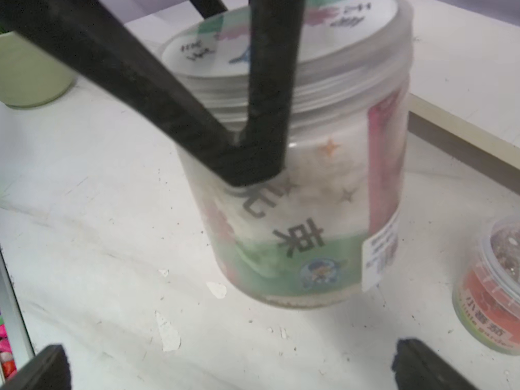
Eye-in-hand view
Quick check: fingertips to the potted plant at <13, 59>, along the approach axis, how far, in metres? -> 0.343m
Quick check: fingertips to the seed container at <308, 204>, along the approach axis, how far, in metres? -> 0.026m
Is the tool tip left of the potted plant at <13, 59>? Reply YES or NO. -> NO
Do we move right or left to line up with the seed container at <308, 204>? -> right
